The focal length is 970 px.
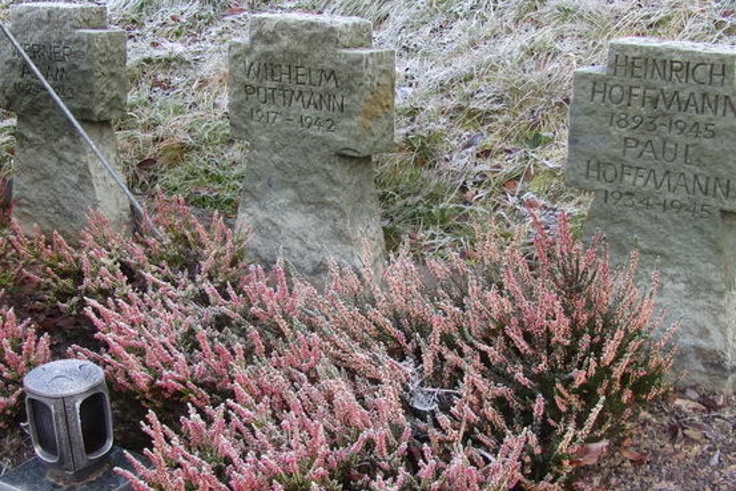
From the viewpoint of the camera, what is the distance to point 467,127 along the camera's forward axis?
5206 mm

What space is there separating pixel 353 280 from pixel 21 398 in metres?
1.34

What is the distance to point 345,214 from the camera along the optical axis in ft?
14.5

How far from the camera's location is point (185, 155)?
224 inches

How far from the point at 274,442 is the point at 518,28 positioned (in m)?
3.51

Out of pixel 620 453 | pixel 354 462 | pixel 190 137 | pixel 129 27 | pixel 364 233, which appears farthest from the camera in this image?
pixel 129 27

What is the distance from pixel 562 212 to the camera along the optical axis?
3936mm

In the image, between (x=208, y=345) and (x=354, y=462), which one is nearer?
(x=354, y=462)

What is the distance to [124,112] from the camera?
201 inches

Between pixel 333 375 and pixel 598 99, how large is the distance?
5.09 feet

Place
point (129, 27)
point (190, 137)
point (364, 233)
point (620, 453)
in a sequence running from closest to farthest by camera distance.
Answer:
point (620, 453)
point (364, 233)
point (190, 137)
point (129, 27)

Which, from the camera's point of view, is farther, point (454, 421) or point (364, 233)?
point (364, 233)

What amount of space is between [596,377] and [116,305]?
2151mm

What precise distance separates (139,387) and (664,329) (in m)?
2.04

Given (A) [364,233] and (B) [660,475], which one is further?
(A) [364,233]

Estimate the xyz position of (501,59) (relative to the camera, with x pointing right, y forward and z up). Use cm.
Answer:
(73, 542, 102)

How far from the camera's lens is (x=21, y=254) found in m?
4.64

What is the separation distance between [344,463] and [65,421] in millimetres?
977

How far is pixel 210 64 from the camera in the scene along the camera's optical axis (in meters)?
6.16

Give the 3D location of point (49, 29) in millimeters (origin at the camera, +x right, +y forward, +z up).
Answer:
(-1591, 5000, 1073)

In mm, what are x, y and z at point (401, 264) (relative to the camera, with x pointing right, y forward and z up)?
(129, 3750, -73)

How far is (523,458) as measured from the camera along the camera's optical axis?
9.52ft

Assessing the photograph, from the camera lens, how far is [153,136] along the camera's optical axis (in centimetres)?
579
